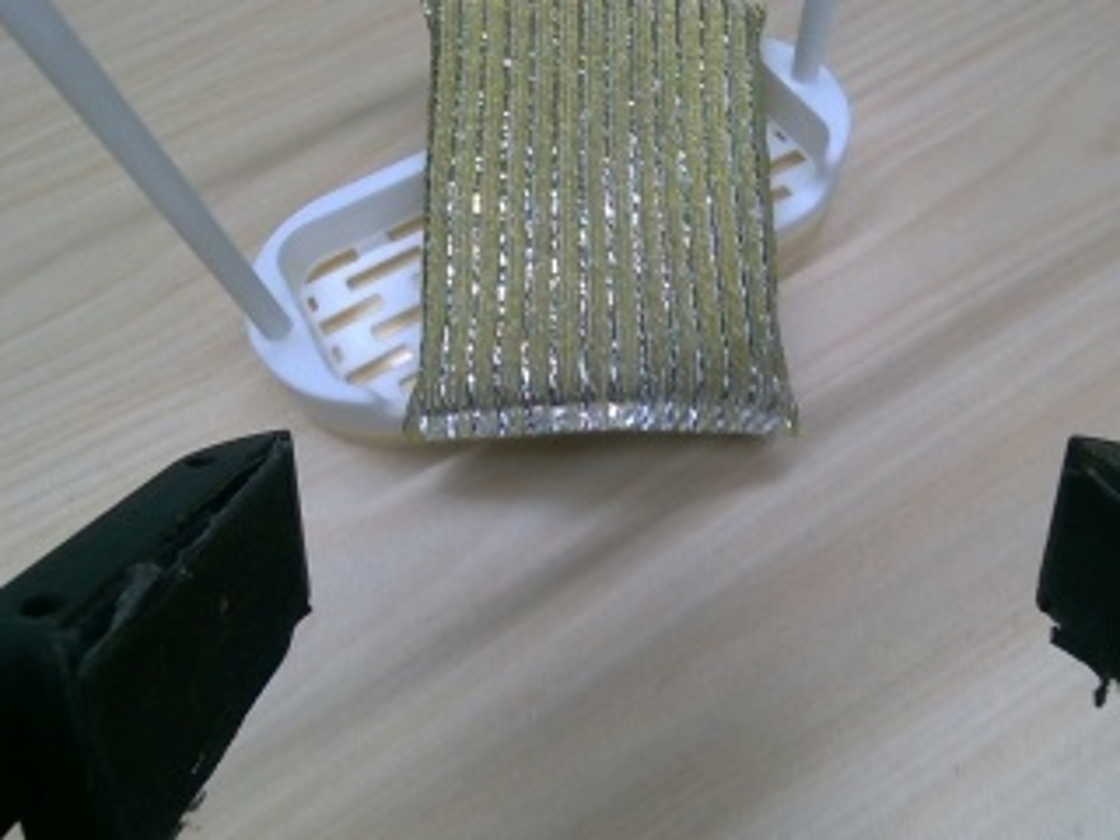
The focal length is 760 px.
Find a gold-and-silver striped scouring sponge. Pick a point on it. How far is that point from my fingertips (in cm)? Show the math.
Where the fingertips would meet: at (671, 463), depth ≈ 11.2 cm
Gold-and-silver striped scouring sponge: at (600, 274), depth ≈ 17.8 cm
Forward = object depth − fingertip depth = 17.8 − 11.2 = 6.6 cm
Right of the fingertips ≈ -1.0 cm
Down from the fingertips ≈ -4.0 cm
Distance = √(forward² + right² + down²) = √(6.6² + (-1.0)² + (-4.0)²) = 7.8 cm
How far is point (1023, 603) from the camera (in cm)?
17.1
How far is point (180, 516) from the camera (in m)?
0.070
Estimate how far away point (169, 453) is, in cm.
19.8
